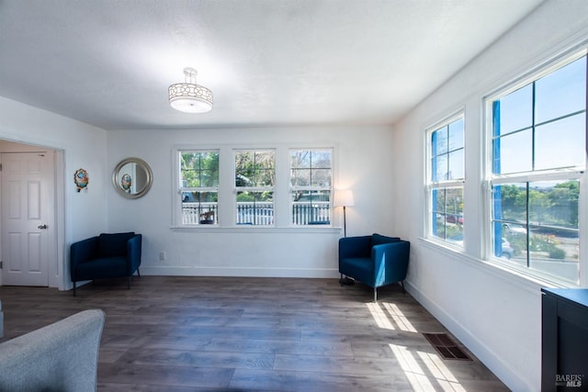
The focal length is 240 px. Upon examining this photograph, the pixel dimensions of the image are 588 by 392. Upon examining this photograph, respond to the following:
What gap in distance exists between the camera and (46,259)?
3547 mm

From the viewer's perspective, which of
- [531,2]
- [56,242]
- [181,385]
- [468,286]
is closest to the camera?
[531,2]

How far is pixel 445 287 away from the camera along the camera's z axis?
2463 mm

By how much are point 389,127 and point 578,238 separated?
286 cm

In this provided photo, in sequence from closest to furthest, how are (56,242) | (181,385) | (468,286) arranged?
(181,385) → (468,286) → (56,242)

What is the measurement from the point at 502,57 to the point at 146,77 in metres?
2.98

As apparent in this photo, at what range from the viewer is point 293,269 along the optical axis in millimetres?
3900

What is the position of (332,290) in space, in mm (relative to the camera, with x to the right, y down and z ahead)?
(544, 1351, 3367)

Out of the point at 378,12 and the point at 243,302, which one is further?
the point at 243,302

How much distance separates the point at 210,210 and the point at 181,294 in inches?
54.3

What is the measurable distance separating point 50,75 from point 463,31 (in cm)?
352

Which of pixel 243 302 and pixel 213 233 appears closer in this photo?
pixel 243 302

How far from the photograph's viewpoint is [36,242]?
3.56 meters

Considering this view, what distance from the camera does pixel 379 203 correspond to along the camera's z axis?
12.6 feet

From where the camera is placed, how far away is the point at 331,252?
12.7 feet

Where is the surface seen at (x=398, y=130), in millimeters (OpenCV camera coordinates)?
(1628, -1018, 3682)

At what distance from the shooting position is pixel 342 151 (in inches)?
152

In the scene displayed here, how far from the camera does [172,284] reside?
3.63m

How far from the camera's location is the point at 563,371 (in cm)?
88

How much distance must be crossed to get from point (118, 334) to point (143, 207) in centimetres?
227

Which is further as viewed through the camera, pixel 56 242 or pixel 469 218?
pixel 56 242

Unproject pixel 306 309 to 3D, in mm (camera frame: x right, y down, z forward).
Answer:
(147, 1346, 2787)

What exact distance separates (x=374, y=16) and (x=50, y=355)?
96.0 inches
